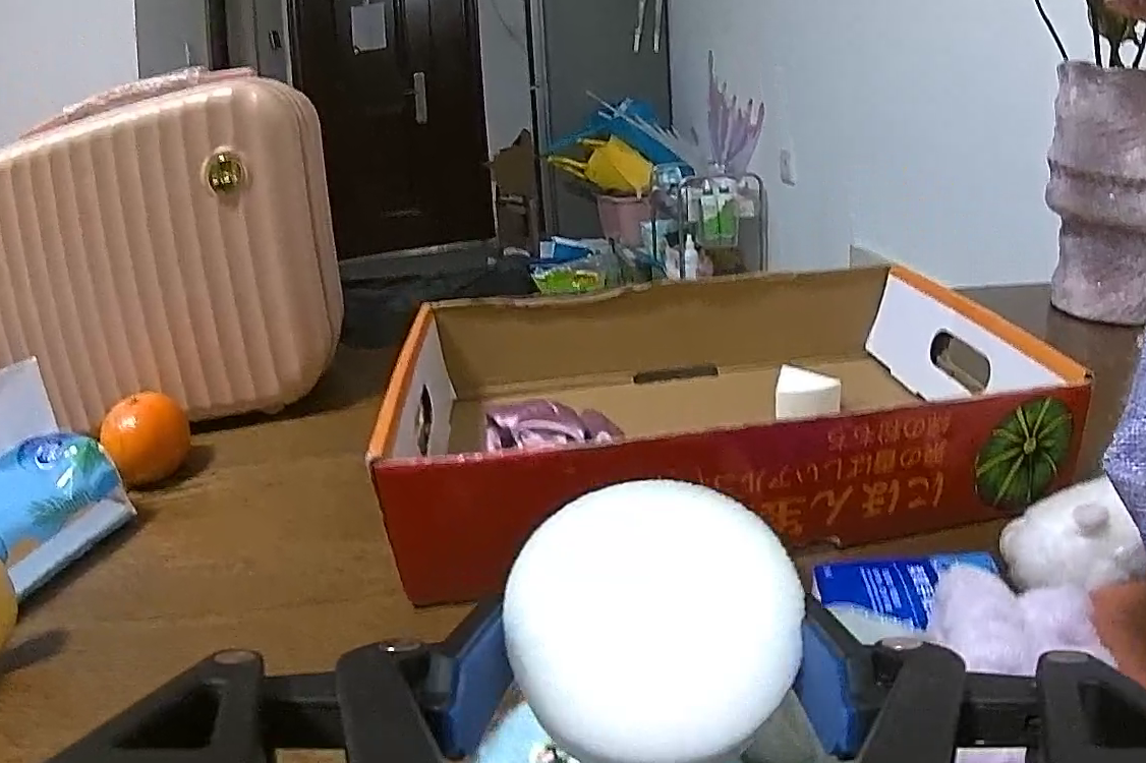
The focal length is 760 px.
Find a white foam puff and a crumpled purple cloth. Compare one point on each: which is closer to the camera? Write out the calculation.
White foam puff: at (652, 625), depth: about 12.6 cm
Crumpled purple cloth: at (547, 423), depth: about 31.3 cm
Comparison: 12.6 < 31.3
Closer to the camera: white foam puff
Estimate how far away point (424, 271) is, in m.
4.255
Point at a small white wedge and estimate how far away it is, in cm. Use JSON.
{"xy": [806, 391], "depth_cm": 44.7}
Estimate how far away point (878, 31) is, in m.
1.335
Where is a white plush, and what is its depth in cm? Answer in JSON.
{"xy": [1067, 534], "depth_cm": 26.2}
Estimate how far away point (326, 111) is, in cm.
412.1
